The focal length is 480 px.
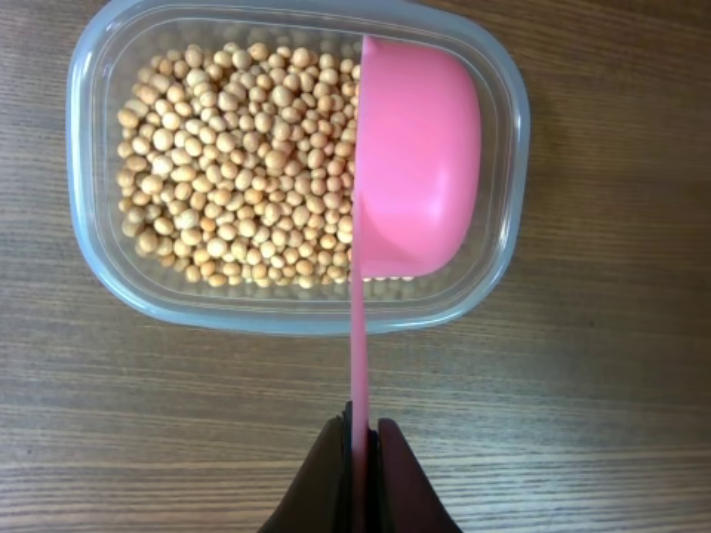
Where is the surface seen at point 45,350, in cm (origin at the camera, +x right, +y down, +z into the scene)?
(-15.3, 4.1, 23.7)

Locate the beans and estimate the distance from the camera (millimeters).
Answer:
(221, 165), 176 millimeters

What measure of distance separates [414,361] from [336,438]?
0.630ft

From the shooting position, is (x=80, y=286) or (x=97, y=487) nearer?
(x=80, y=286)

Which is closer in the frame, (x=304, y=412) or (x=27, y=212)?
(x=27, y=212)

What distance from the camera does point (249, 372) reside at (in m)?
0.26

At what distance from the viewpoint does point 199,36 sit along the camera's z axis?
6.62 inches

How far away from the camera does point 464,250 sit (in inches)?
7.83

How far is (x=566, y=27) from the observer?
0.24m

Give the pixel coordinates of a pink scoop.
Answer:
[412, 148]

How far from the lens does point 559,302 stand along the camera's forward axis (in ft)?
0.90

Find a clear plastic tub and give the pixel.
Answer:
(88, 194)

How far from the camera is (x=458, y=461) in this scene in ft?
0.94

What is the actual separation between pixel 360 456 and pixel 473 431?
0.23m

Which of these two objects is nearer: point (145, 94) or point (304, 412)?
point (145, 94)

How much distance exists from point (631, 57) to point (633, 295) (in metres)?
0.13

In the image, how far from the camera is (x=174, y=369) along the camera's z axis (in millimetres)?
248

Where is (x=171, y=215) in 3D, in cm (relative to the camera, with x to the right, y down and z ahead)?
(-6.9, -1.9, 18.0)

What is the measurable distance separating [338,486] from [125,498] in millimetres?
245

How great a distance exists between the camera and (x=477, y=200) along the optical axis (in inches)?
7.70
